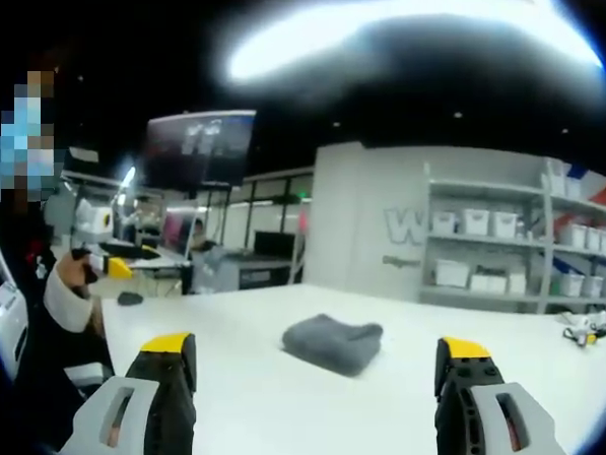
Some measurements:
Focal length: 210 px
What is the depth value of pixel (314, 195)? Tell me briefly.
Maybe 320 cm.
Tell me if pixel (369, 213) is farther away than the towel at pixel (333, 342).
Yes.
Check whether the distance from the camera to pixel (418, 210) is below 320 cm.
Yes.
